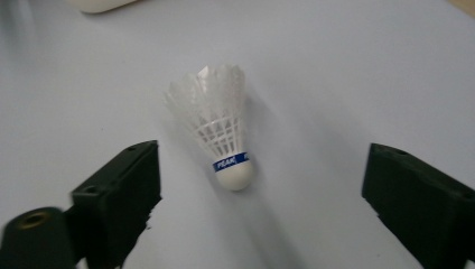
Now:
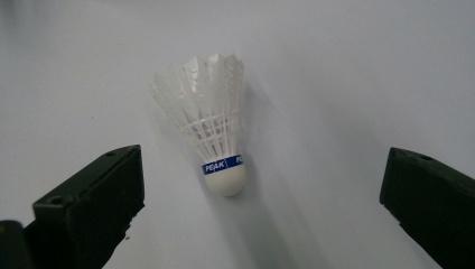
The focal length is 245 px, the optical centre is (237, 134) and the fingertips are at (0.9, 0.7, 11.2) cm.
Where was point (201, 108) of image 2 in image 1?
[212, 111]
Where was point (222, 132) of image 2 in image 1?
[231, 132]
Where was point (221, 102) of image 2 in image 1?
[229, 105]
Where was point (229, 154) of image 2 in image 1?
[238, 151]
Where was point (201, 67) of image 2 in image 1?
[211, 76]
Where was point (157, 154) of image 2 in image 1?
[167, 158]
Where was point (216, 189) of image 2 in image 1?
[227, 184]
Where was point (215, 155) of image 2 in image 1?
[226, 152]
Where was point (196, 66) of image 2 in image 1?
[207, 75]
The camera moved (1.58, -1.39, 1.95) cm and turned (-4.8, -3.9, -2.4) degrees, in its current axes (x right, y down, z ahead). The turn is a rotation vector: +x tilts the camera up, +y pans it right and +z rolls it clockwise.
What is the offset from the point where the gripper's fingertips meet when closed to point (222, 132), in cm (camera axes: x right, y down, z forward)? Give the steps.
Match in image 1: (231, 132)
Lens distortion: small
With the camera's turn undone = (231, 132) rotated by (4.8, 3.9, 2.4) degrees = (248, 112)
Disparity in x = 248 − 222 = 26 px
Pixels from centre = 248 − 237 = 11 px
Depth = (focal length × move right − pixels from centre × move ahead) ÷ disparity = (245 × 1.58 − 11 × 1.95) ÷ 26 = (387.1 − 21.45) ÷ 26 = 365.65 ÷ 26 = 14.1 cm
Right of the camera = (x − centre x) × depth ÷ focal length = (222 − 237) × 14.1 ÷ 245 = -0.9 cm
Down from the camera = (y − centre y) × depth ÷ focal length = (132 − 134) × 14.1 ÷ 245 = -0.1 cm
Offset = (right, down, depth) − fingertips = (-0.9, -0.1, 14.1) − (0.9, 0.7, 11.2) = (-1.8, -0.8, 2.9) cm
Between the fingers? no
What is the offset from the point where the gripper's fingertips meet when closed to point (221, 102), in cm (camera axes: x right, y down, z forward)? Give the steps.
Match in image 1: (229, 105)
Lens distortion: small
With the camera's turn undone = (229, 105) rotated by (4.8, 3.9, 2.4) degrees = (247, 84)
Disparity in x = 247 − 221 = 26 px
Pixels from centre = 247 − 237 = 10 px
Depth = (focal length × move right − pixels from centre × move ahead) ÷ disparity = (245 × 1.58 − 10 × 1.95) ÷ 26 = (387.1 − 19.5) ÷ 26 = 367.6 ÷ 26 = 14.1 cm
Right of the camera = (x − centre x) × depth ÷ focal length = (221 − 237) × 14.1 ÷ 245 = -0.9 cm
Down from the camera = (y − centre y) × depth ÷ focal length = (102 − 134) × 14.1 ÷ 245 = -1.8 cm
Offset = (right, down, depth) − fingertips = (-0.9, -1.8, 14.1) − (0.9, 0.7, 11.2) = (-1.8, -2.5, 2.9) cm
Between the fingers? no
